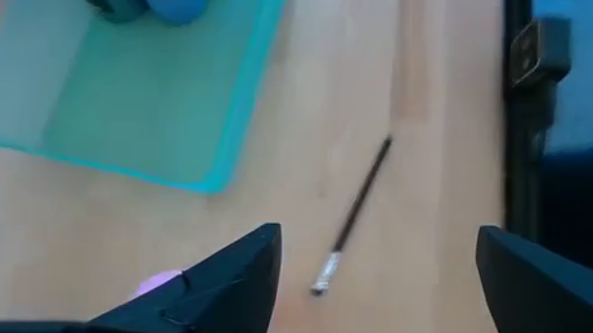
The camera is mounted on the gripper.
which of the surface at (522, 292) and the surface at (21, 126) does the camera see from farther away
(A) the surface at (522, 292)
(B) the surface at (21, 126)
B
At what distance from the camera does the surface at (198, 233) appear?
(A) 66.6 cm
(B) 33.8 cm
B
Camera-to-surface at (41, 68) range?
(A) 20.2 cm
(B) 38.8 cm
B
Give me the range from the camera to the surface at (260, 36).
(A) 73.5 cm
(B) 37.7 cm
B
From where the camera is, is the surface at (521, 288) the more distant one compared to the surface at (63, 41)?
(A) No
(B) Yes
A
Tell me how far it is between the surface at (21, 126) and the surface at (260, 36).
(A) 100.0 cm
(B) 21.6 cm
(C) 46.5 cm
B
